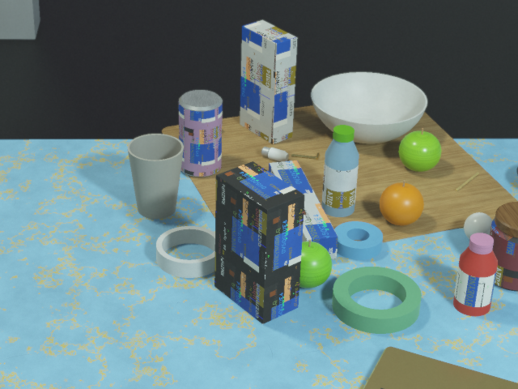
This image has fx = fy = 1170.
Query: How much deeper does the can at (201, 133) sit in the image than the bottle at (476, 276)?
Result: 0.27 m.
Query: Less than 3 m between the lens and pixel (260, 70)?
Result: Yes.
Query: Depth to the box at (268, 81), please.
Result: 1.85 m.
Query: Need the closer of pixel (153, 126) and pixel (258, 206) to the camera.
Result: Pixel (258, 206).
